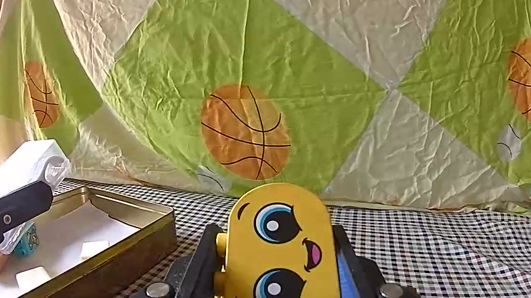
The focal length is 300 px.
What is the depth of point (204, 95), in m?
0.491
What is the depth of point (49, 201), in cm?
13.9
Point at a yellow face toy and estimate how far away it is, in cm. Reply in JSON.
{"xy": [281, 263], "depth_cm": 9.5}
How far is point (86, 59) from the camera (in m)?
0.515
